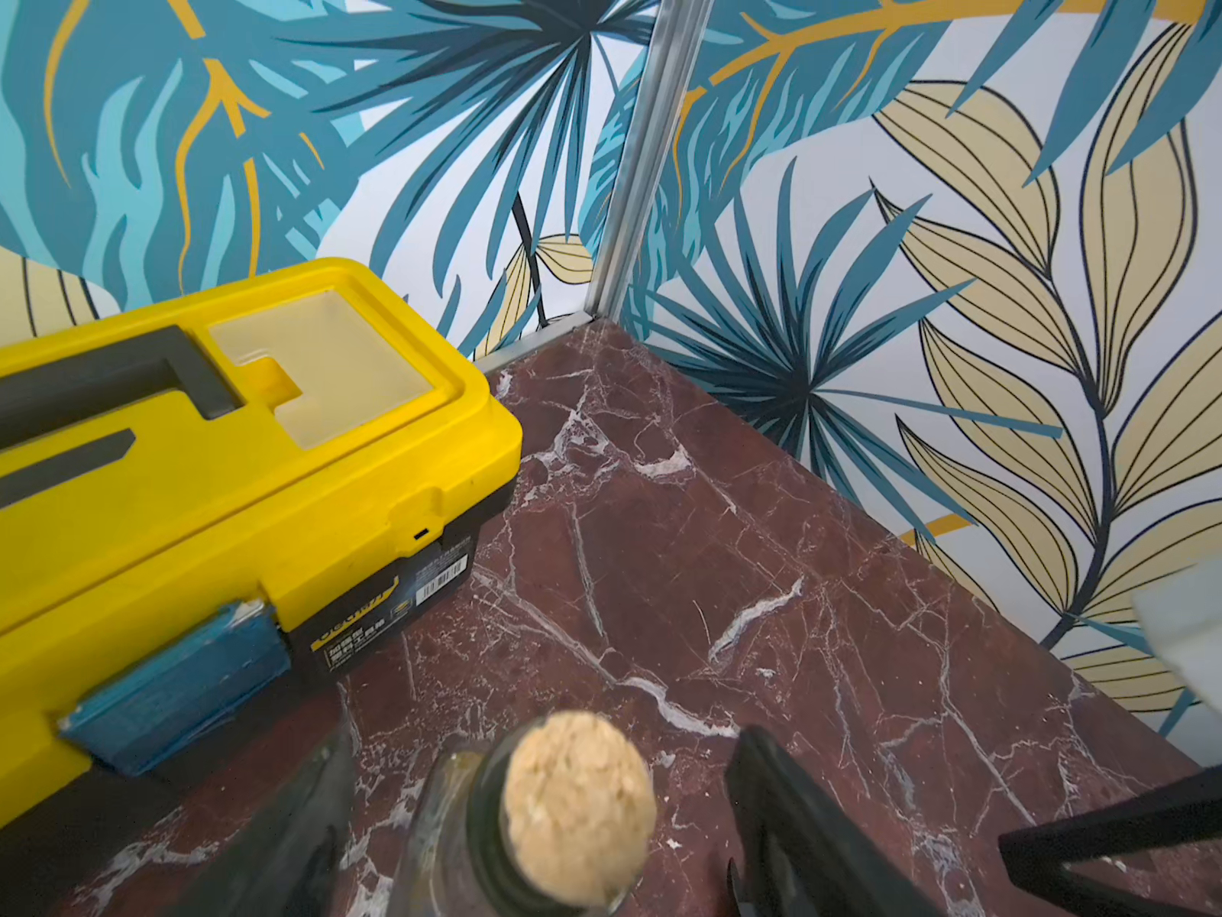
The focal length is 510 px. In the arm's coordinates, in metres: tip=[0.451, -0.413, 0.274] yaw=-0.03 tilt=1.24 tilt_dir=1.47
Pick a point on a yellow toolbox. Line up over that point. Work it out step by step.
Yellow toolbox: at (252, 444)
Where the gripper would land: (544, 747)
Error right in the picture ≈ -0.111 m
Error up in the picture ≈ 0.125 m
Picture right, in the arm's axes = (cos(yaw), sin(yaw)) = (cos(-0.03), sin(-0.03)) = (1.000, -0.030)
Picture up, in the arm's axes = (-sin(yaw), cos(yaw)) = (0.030, 1.000)
Move = error right × picture right + error up × picture up = -0.111 × (1.000, -0.030) + 0.125 × (0.030, 1.000) = (-0.107, 0.128) m
New position = tip + move = (0.451, -0.413) + (-0.107, 0.128) = (0.344, -0.285) m
Length of the move = √((-0.107)² + 0.128²) = 0.167 m
Already lined up (within 0.02 m)? 0.167 ≥ 0.02, so no
